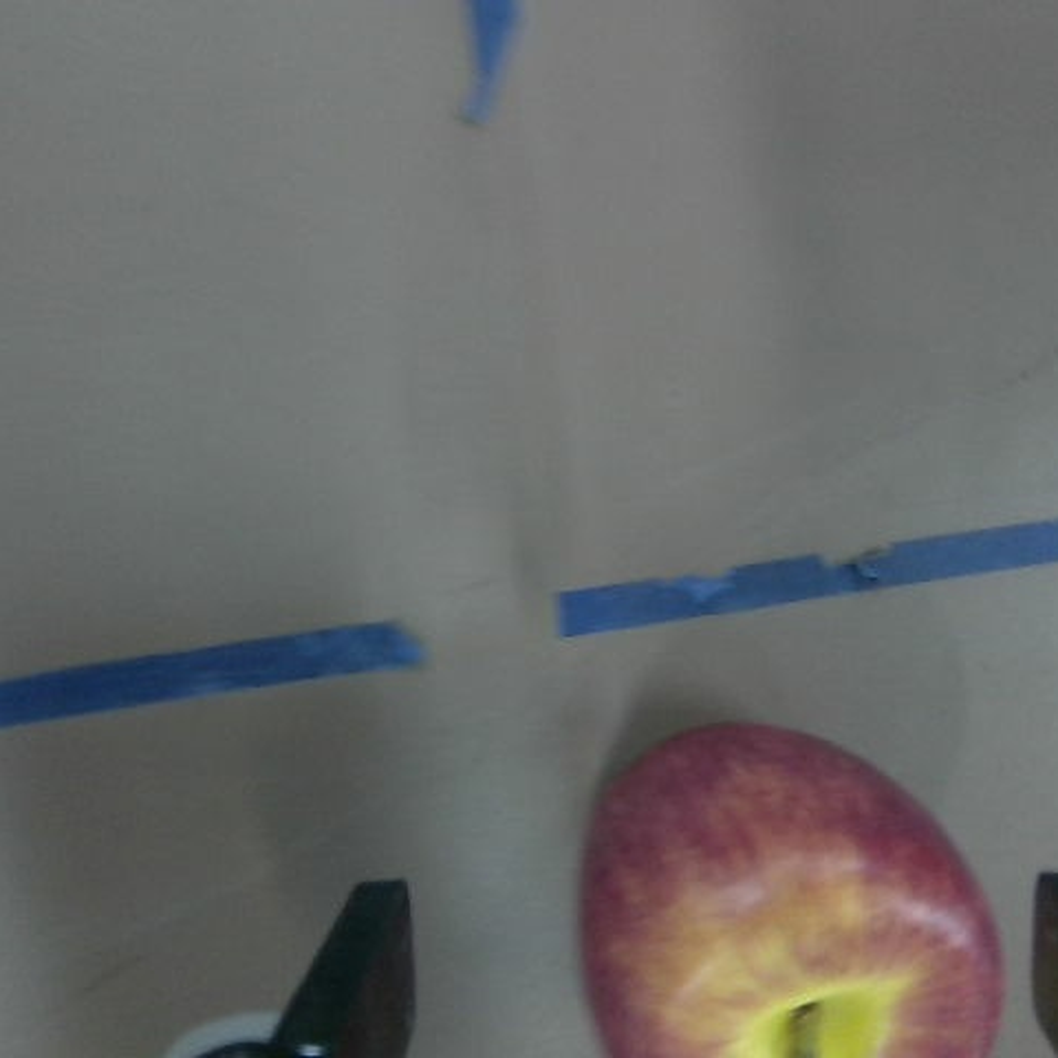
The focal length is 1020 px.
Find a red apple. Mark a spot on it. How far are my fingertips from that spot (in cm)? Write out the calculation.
Where the fingertips would meet: at (715, 899), depth ~ 16.0 cm
Red apple: at (779, 909), depth ~ 16.8 cm
Forward = object depth - fingertip depth = 16.8 - 16.0 = 0.8 cm
Right of the fingertips ~ 1.1 cm
Down from the fingertips ~ 0.4 cm
Distance = sqrt(forward**2 + right**2 + down**2) = sqrt(0.8**2 + 1.1**2 + 0.4**2) = 1.4 cm
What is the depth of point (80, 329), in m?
0.192
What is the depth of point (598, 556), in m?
0.216
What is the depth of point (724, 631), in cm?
22.3
